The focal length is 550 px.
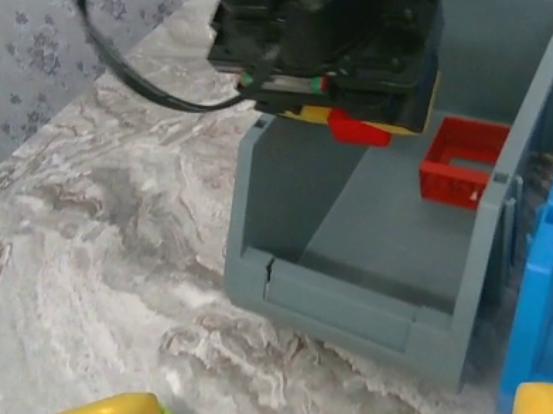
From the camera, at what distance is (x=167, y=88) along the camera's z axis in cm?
59.3

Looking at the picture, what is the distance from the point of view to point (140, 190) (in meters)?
0.498

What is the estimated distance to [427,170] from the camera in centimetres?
37.7

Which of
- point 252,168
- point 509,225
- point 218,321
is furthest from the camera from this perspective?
point 218,321

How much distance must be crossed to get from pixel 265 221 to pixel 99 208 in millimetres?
209

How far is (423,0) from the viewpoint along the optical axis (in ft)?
0.711

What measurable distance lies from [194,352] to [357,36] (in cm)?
24.7

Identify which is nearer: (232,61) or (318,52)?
(318,52)

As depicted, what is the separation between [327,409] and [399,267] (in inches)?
4.16

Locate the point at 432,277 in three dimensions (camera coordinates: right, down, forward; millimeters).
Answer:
(103, 47, 359)

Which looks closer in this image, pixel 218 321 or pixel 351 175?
pixel 218 321

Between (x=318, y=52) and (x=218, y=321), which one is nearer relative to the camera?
(x=318, y=52)

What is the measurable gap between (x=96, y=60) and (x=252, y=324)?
1.526 ft

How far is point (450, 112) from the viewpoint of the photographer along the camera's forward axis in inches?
17.76

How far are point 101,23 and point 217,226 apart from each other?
38.5cm

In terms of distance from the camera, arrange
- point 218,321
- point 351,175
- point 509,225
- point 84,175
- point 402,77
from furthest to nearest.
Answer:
point 84,175, point 351,175, point 218,321, point 509,225, point 402,77

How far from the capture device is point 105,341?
1.318ft

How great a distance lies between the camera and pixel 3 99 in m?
0.625

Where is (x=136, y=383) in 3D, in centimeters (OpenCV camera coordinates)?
(-9.1, 11.6, 37.3)

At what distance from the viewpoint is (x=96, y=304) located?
1.398 ft

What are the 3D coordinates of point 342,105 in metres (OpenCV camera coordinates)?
(0.028, -0.043, 0.233)

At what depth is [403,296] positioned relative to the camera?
0.357m

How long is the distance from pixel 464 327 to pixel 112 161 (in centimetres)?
37.9
